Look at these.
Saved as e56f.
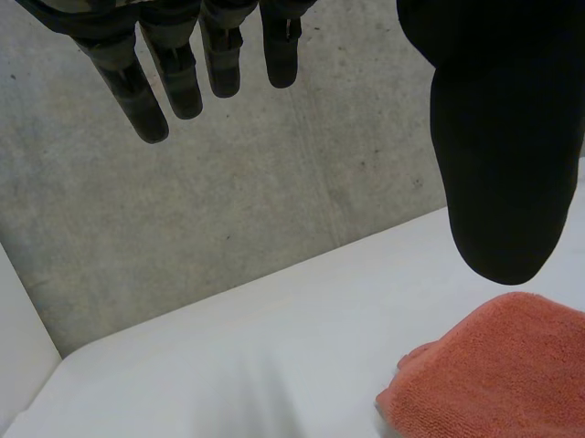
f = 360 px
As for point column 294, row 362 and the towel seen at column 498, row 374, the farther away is point column 294, row 362.
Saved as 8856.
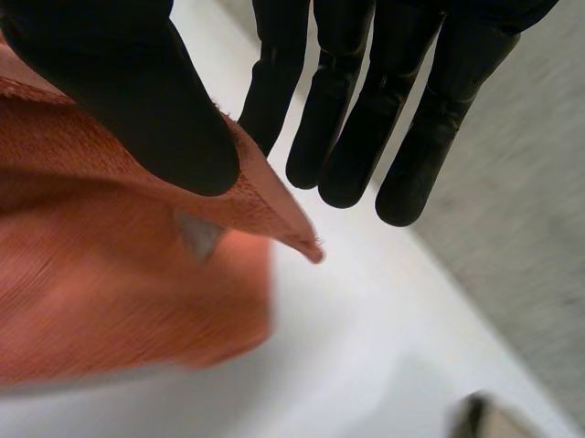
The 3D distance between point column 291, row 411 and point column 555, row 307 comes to 44.7 centimeters.
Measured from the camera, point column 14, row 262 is 17.1 centimeters away.
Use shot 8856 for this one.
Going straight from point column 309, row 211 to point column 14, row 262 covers 27.6 centimeters.
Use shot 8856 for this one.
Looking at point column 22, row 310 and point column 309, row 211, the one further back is point column 309, row 211.
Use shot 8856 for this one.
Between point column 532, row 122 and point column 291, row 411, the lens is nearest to point column 291, row 411.
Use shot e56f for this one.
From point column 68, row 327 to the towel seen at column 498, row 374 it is 69.4 centimeters.
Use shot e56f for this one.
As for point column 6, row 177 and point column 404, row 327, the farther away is point column 6, row 177.
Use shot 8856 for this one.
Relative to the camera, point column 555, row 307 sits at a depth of 48.0 centimeters.
